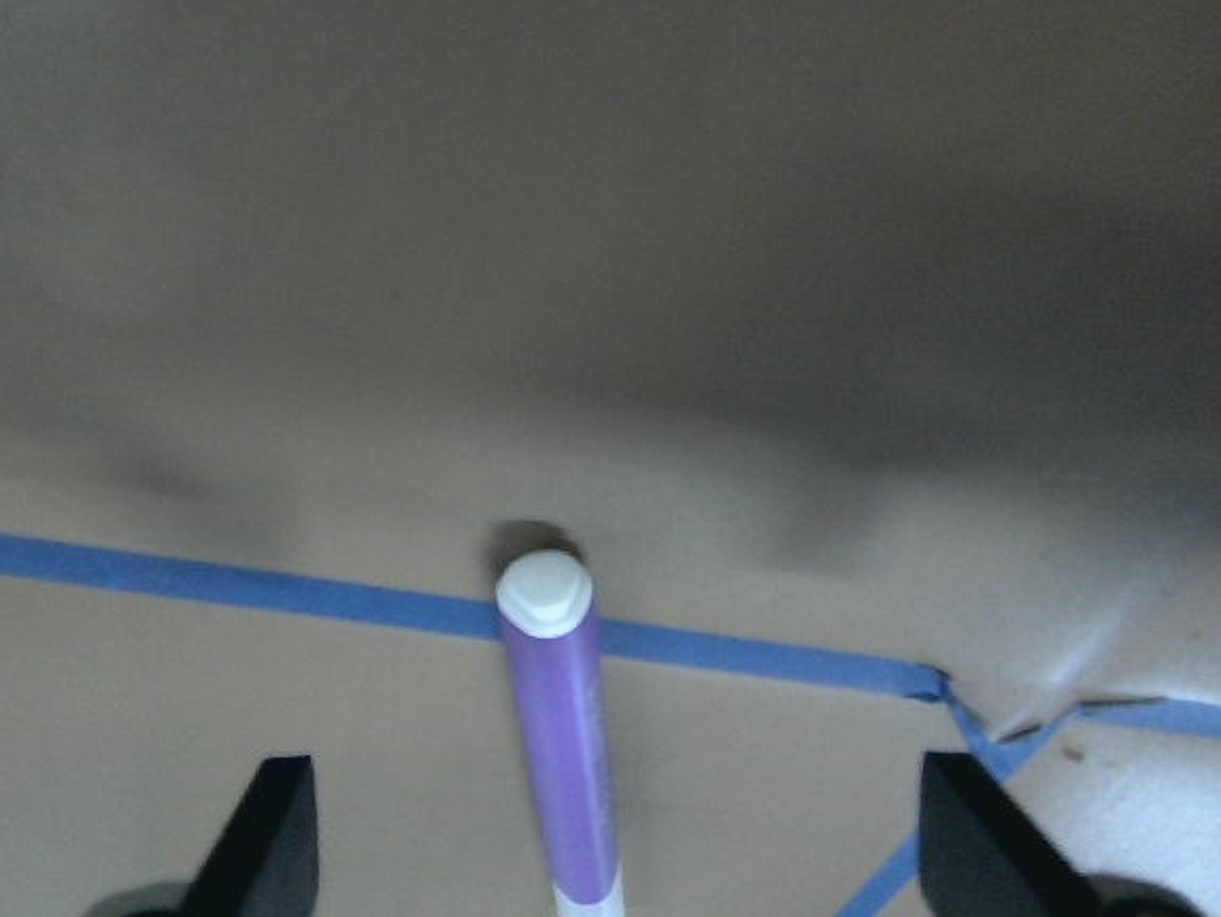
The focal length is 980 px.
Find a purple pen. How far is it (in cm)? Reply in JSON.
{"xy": [547, 607], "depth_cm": 15.9}
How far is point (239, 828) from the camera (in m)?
0.121
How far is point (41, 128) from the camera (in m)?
0.117
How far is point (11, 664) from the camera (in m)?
0.182
